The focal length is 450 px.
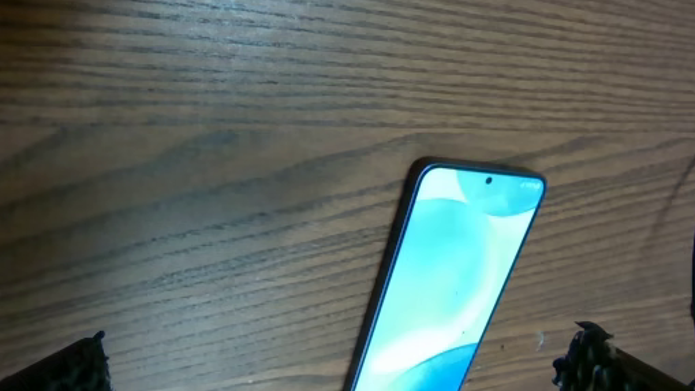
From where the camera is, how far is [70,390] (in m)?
0.07

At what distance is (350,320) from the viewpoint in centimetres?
21.8

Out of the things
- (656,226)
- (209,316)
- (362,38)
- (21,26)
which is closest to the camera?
(21,26)

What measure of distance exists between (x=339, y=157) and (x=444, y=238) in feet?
0.22

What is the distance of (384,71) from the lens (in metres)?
0.17

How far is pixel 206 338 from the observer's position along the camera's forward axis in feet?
0.62

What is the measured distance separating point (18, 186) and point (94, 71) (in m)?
0.04

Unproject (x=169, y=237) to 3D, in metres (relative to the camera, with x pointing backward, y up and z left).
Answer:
(-0.163, -0.016, 0.067)

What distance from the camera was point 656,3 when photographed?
213 millimetres

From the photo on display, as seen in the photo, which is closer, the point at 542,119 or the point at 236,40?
the point at 236,40

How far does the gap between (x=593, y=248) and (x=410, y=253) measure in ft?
0.45

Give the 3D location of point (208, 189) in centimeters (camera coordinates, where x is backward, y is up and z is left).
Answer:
(-16.2, 0.2, 5.2)

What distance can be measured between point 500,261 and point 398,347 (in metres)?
0.07

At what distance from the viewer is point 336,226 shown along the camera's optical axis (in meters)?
0.19

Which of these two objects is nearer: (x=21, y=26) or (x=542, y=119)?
(x=21, y=26)

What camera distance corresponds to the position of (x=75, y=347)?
80mm

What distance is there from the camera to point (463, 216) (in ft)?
0.69

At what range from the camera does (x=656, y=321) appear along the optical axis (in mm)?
345

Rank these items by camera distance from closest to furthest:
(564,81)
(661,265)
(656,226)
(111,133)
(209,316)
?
(111,133), (209,316), (564,81), (656,226), (661,265)

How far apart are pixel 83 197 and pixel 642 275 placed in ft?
1.10

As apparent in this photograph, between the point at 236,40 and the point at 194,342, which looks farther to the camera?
the point at 194,342

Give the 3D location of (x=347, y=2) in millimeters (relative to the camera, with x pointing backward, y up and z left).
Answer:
(-155, 67, 0)

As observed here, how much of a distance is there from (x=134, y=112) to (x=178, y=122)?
0.55 inches
